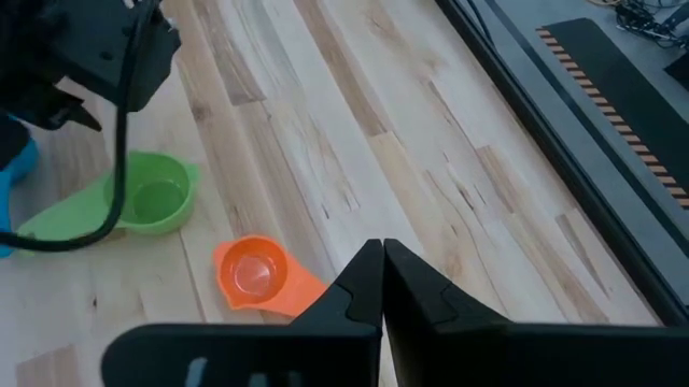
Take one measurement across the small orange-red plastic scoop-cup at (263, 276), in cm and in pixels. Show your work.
Physical size ~ 6.2 cm
Edge pixels: (236, 307), (286, 251)
Size in the image = sqrt((286 - 236)**2 + (307 - 251)**2) = 75 px
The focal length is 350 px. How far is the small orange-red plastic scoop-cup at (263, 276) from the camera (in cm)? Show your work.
Depth = focal length * physical size / size in the image = 350 * 6.2 / 75 = 28.9 cm
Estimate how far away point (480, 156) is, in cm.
43.7
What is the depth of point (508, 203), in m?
0.415
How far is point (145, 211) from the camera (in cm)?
32.7
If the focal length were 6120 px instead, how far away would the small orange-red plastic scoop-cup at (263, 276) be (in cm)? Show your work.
Depth = focal length * physical size / size in the image = 6120 * 6.2 / 75 = 505.9 cm
